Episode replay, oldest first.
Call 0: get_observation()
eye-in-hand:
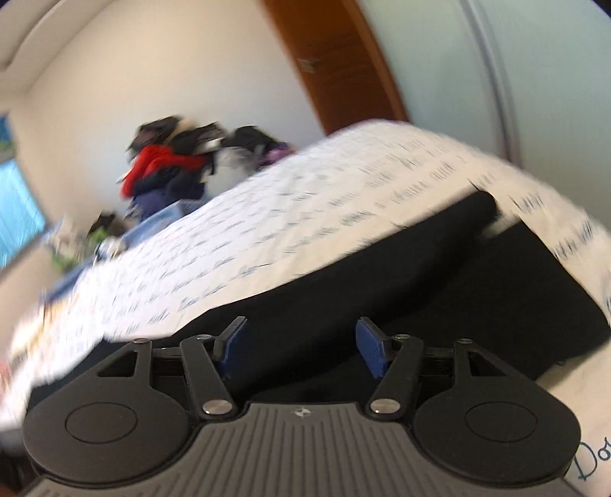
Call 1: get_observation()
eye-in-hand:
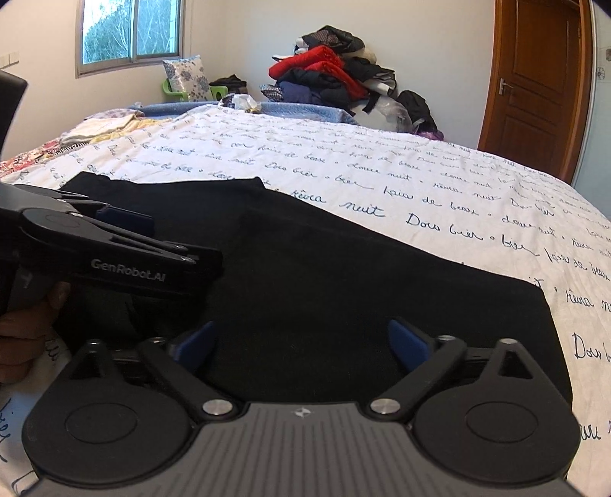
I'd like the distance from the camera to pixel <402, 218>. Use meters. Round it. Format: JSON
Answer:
{"answer_m": 0.3}
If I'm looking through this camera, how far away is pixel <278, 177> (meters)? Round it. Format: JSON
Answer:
{"answer_m": 0.4}
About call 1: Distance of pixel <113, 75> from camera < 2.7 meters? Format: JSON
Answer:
{"answer": true}
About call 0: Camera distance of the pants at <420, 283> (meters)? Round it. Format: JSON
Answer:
{"answer_m": 0.2}
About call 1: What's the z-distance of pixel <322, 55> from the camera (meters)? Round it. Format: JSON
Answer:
{"answer_m": 1.5}
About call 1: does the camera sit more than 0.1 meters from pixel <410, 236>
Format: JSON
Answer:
{"answer": true}
